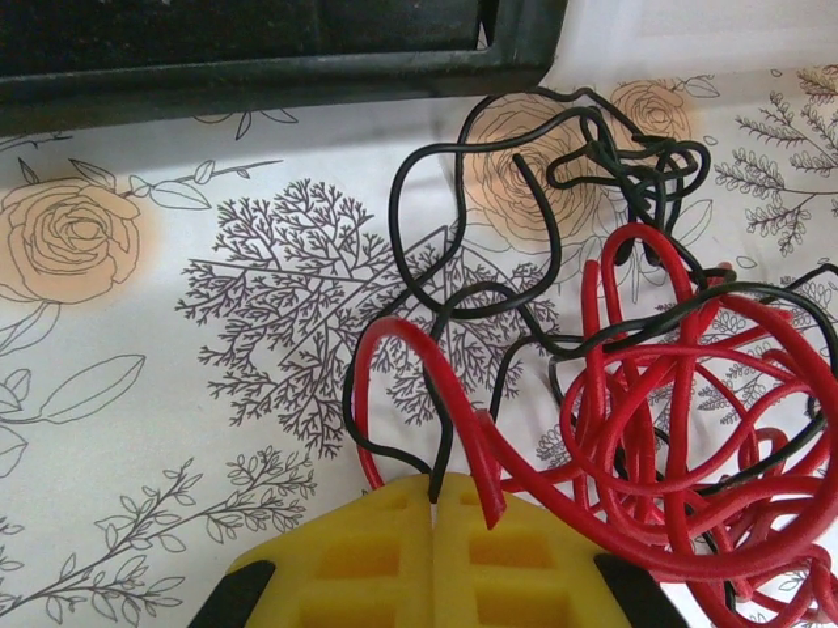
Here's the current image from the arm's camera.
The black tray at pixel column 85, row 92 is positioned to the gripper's left.
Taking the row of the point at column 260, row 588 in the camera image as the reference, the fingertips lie above it.
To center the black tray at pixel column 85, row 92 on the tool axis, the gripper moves 54 mm left and 69 mm up.
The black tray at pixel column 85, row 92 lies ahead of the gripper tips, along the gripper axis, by 15 mm.
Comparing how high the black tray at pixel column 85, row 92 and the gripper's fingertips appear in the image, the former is higher.
